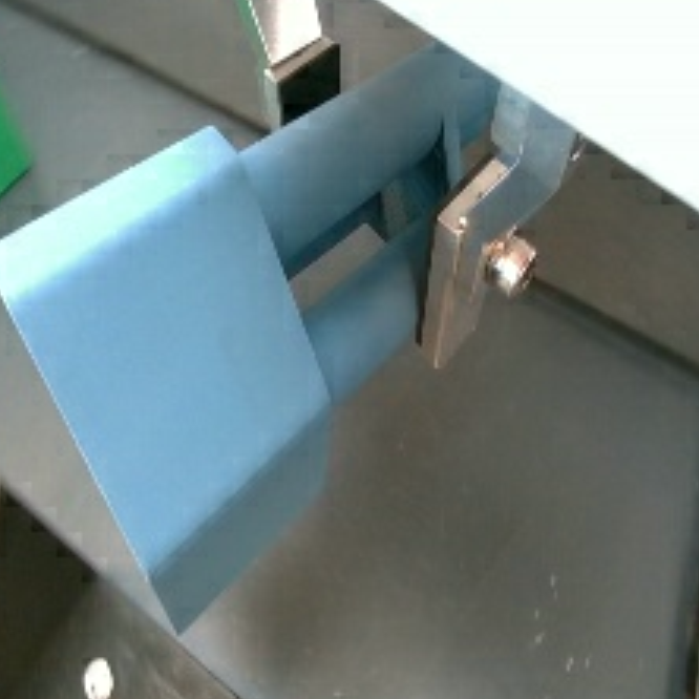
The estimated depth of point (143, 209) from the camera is 79 millimetres.
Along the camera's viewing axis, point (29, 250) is 74 millimetres out.
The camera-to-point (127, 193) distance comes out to 80 millimetres.
